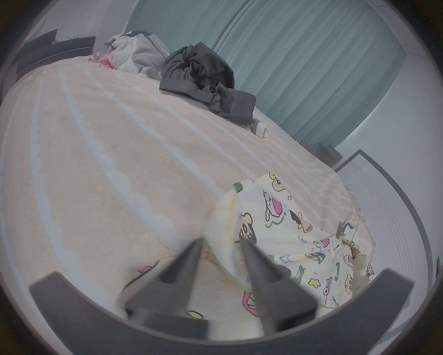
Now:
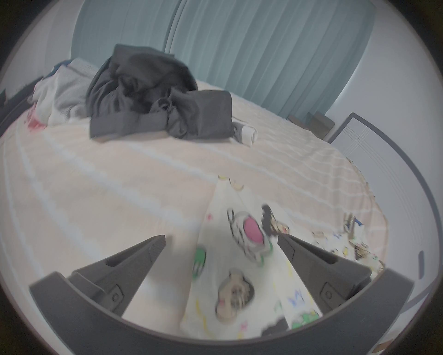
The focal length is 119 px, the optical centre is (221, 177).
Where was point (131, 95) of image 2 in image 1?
[193, 76]
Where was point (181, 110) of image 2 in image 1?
[221, 97]
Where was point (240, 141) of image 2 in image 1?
[254, 132]
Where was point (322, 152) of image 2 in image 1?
[321, 171]
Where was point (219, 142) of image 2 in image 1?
[240, 126]
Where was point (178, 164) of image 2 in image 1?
[213, 123]
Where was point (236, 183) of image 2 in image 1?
[247, 146]
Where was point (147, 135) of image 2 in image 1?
[195, 103]
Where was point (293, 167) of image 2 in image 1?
[291, 164]
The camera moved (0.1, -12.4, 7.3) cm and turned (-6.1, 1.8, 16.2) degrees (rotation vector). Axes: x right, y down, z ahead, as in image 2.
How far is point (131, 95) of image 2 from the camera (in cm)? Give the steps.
Same point in image 1: (193, 76)
Lens distortion: too large to triangulate
Depth by eye ≈ 15.7 cm
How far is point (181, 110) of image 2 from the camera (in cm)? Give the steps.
Same point in image 1: (221, 97)
Lens distortion: too large to triangulate
Depth by eye ≈ 20.7 cm
